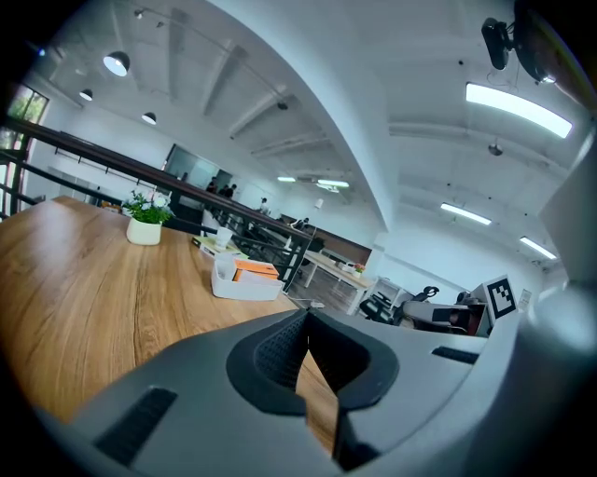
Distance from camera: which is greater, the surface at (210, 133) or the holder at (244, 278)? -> The surface at (210, 133).
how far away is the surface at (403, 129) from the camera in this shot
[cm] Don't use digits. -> One hundred ninety-six centimetres.
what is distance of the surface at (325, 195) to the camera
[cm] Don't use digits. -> Six hundred six centimetres.
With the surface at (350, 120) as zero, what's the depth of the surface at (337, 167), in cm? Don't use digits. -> Three hundred four centimetres.
